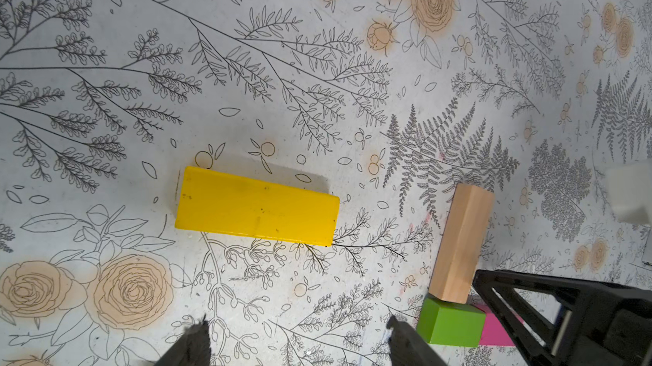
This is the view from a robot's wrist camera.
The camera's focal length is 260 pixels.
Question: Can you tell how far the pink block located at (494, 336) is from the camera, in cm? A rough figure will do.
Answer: In camera coordinates, the pink block located at (494, 336) has a depth of 23 centimeters.

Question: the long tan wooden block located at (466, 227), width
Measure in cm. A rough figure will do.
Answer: Measured across, the long tan wooden block located at (466, 227) comes to 3 centimeters.

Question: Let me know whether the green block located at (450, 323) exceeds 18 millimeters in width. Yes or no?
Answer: yes

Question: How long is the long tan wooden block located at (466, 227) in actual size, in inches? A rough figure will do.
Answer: Taking its longest dimension, the long tan wooden block located at (466, 227) measures about 3 inches.

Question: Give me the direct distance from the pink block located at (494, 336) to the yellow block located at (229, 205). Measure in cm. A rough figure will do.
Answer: The distance of the pink block located at (494, 336) from the yellow block located at (229, 205) is about 26 centimeters.

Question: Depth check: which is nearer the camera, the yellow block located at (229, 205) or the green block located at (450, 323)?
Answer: Of the yellow block located at (229, 205) and the green block located at (450, 323), the camera is closer to the yellow block.

